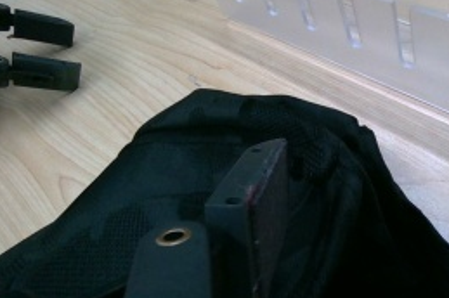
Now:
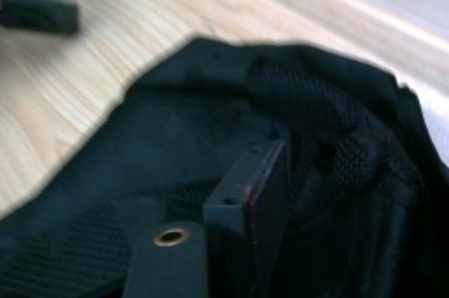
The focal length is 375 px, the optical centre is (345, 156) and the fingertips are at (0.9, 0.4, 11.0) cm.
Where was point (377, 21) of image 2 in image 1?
[331, 75]
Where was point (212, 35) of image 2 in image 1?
[200, 87]
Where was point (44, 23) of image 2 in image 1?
[49, 78]
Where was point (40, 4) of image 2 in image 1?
[48, 62]
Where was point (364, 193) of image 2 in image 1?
[324, 182]
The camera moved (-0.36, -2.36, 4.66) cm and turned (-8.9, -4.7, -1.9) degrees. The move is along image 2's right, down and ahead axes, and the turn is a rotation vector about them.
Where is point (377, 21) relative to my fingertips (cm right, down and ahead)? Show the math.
Match in image 1: (331, 75)
Lens distortion: small
Corrected for the turn = (331, 75) rotated by (8.9, 4.7, 1.9) degrees = (366, 11)
Shift in x = 366 - 377 = -11 px
Pixels from centre = 366 - 345 = 21 px
Depth = (focal length * move right - pixels from centre * move ahead) / shift = (375 * (-0.36) - 21 * 4.66) / (-11) = (-135 - 97.86) / (-11) = -232.86 / (-11) = 21.2 cm
Right of the camera = (x - centre x) * depth / focal length = (377 - 345) * 21.2 / 375 = 1.8 cm
Down from the camera = (y - centre y) * depth / focal length = (21 - 156) * 21.2 / 375 = -7.6 cm
Offset = (right, down, depth) - fingertips = (1.8, -7.6, 21.2) - (0.9, 0.4, 11.0) = (0.9, -8.0, 10.2) cm
Would the fingertips close on that exact spot? no
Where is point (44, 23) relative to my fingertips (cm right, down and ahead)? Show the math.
Match in image 1: (49, 78)
Lens distortion: small
Corrected for the turn = (49, 78) rotated by (8.9, 4.7, 1.9) degrees = (88, 12)
Shift in x = 88 - 44 = 44 px
Pixels from centre = 88 - 345 = -257 px
Depth = (focal length * move right - pixels from centre * move ahead) / shift = (375 * (-0.36) - (-257) * 4.66) / 44 = (-135 - (-1197.62)) / 44 = 1062.62 / 44 = 24.2 cm
Right of the camera ≈ -19.7 cm
Down from the camera ≈ -8.7 cm
Offset = (right, down, depth) - fingertips = (-19.7, -8.7, 24.2) - (0.9, 0.4, 11.0) = (-20.6, -9.1, 13.2) cm
Would the fingertips close on that exact spot? no
